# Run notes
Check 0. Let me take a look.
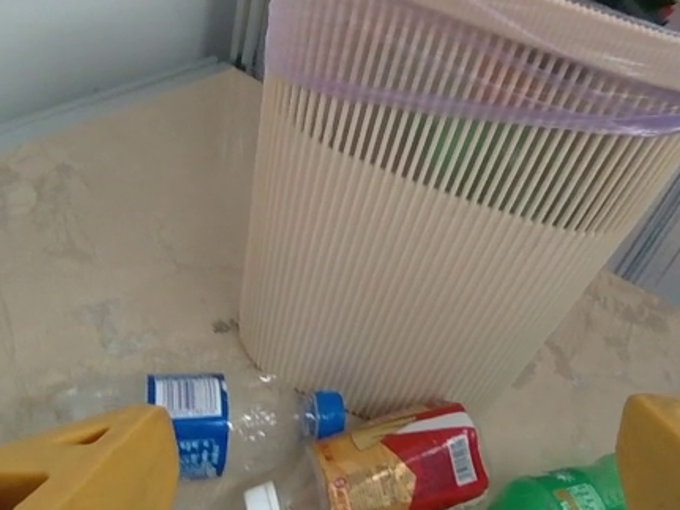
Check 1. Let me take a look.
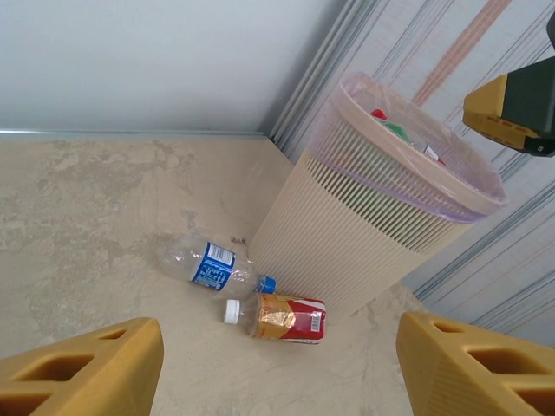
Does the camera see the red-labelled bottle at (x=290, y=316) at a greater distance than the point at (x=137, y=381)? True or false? True.
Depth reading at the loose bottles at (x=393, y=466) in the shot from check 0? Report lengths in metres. ~0.336 m.
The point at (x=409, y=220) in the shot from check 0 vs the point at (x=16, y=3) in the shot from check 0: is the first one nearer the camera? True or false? True.
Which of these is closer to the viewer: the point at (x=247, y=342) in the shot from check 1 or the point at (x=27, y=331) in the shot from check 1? The point at (x=27, y=331) in the shot from check 1.
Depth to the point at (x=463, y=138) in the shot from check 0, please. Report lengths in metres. ~0.269 m.
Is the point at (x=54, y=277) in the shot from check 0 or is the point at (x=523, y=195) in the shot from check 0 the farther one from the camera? The point at (x=54, y=277) in the shot from check 0.
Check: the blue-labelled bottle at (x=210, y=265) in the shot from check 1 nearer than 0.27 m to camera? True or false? False.
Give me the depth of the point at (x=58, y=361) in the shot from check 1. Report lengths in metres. ~0.071 m.
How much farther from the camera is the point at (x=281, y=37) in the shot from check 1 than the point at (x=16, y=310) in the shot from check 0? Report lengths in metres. 0.365 m.
